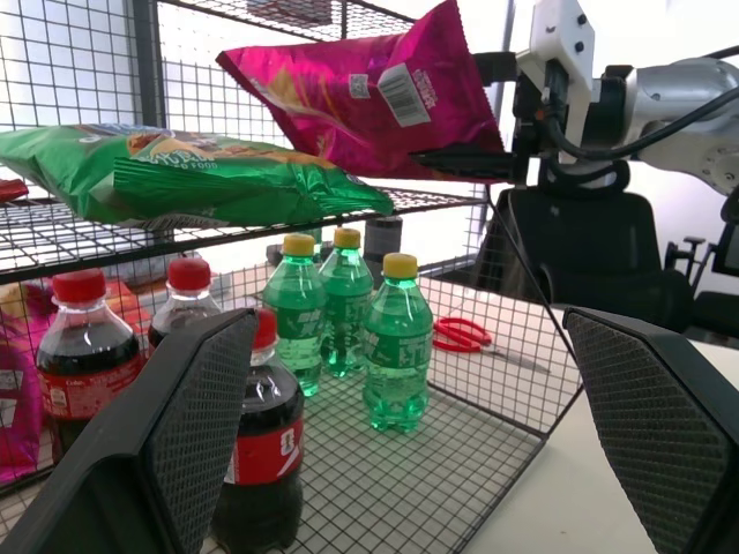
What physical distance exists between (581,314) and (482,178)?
0.240 meters

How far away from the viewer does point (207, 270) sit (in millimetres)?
330

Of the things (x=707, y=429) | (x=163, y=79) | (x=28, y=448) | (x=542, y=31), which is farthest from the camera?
(x=163, y=79)

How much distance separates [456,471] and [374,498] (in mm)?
76

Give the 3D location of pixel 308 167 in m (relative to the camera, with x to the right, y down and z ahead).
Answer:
(-0.030, -0.056, 0.225)

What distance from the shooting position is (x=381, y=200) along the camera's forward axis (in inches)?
9.86

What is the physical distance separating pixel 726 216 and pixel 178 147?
0.341 meters

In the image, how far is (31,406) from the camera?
0.348m

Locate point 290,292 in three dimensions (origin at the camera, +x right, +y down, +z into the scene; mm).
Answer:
(-72, 11, 412)

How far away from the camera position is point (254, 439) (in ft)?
0.819

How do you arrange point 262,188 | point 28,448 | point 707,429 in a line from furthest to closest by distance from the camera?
point 28,448
point 262,188
point 707,429

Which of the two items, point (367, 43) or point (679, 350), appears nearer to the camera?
point (679, 350)

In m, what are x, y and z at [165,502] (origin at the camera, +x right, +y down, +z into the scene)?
(-0.028, 0.030, 0.061)

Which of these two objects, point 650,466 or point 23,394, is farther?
point 23,394

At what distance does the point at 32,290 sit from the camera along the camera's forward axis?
0.413 m

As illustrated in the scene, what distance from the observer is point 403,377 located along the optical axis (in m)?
0.390

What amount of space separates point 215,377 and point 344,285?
383mm

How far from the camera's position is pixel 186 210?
18.5 centimetres

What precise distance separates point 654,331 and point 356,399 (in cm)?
40.6

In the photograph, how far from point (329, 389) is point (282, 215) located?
0.292 metres

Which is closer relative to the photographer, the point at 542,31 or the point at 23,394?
the point at 542,31

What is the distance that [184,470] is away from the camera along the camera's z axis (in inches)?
2.60

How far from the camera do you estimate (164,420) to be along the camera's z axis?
0.061 m
